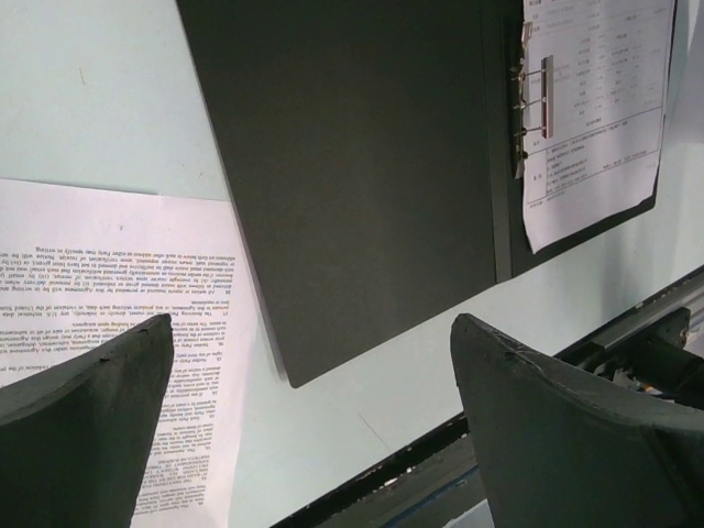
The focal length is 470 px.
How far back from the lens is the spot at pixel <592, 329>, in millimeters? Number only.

613

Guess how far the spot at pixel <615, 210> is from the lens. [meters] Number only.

0.554

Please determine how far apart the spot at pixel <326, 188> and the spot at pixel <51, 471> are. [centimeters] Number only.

30.3

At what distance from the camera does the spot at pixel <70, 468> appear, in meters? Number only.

0.083

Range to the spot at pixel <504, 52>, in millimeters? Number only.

408

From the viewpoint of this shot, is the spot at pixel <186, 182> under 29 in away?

Yes

